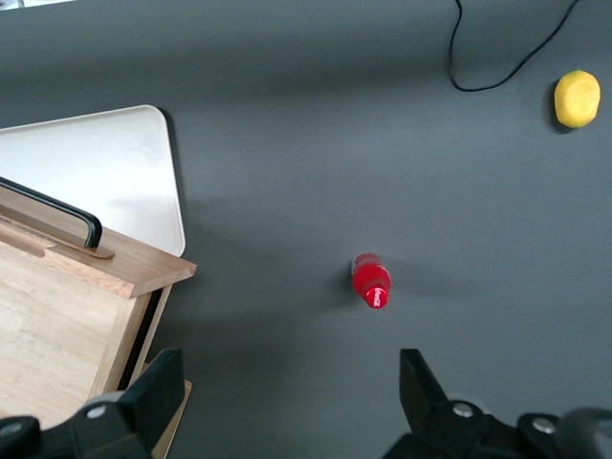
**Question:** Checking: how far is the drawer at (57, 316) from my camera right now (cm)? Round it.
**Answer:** 44 centimetres

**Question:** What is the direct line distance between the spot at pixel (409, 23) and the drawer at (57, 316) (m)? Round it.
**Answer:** 0.65 metres

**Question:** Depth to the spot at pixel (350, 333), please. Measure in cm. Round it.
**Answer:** 63 centimetres

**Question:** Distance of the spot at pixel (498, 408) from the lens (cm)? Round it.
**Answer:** 62 centimetres

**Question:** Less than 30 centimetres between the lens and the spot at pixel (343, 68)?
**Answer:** nope

